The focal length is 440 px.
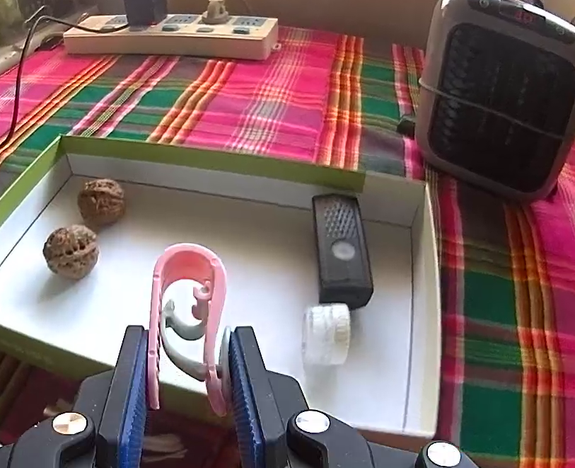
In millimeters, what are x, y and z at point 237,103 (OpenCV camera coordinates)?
(-40, -111, 359)

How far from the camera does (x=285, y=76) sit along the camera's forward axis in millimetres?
408

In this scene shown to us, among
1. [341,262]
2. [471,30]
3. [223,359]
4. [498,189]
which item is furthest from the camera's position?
[498,189]

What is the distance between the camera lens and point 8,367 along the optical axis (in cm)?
17.8

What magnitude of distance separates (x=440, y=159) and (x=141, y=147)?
0.205m

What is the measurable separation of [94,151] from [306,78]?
22.8 centimetres

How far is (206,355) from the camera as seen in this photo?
108 mm

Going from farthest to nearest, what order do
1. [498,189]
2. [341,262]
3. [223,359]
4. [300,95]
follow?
[300,95] → [498,189] → [341,262] → [223,359]

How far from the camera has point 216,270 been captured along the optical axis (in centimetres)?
12.2

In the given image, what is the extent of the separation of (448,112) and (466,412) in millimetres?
187

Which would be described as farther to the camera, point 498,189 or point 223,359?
point 498,189

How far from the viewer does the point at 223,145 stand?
1.027 ft

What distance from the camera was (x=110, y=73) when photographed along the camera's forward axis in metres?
0.411

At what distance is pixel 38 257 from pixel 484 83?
298 millimetres

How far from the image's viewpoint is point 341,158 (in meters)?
0.313

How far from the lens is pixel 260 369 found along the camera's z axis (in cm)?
9.8

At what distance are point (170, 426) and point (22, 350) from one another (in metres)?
0.076

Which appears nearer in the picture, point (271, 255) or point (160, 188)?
point (271, 255)

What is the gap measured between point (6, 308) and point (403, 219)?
235 mm

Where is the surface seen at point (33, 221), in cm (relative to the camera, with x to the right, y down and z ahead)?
(-16.1, -0.8, 24.4)

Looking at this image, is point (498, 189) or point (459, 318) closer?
point (459, 318)

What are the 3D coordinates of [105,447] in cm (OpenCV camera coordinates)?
(-3.2, 4.0, 6.8)

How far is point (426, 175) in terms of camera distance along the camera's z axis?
30.6cm
